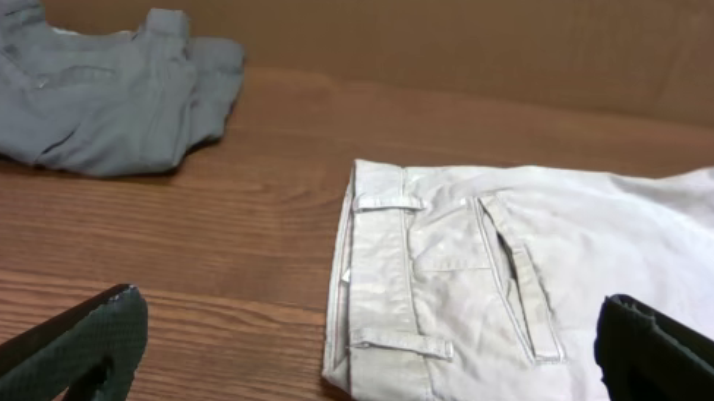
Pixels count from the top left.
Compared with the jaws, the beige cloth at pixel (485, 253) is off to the right.
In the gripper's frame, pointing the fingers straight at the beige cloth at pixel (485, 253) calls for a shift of 7 cm right and 13 cm down.
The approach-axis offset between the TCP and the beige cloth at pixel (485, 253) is 18 cm.
